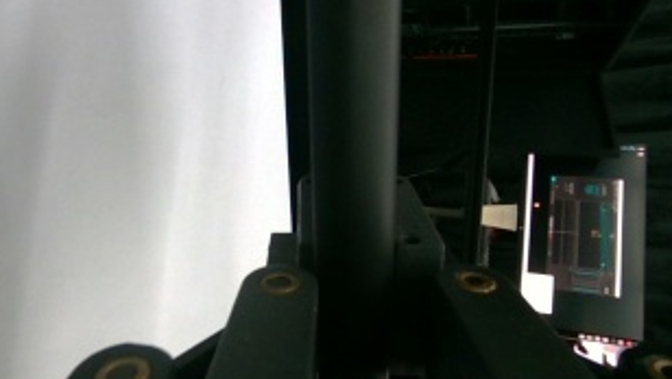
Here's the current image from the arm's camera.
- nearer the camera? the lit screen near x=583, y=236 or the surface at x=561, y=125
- The lit screen near x=583, y=236
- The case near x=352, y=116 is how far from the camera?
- 6.5 cm
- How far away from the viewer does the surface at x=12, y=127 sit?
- 12.7 cm
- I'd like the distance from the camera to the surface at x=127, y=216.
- 17.3 cm
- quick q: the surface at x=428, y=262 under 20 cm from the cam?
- Yes
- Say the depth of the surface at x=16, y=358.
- 13.3 cm
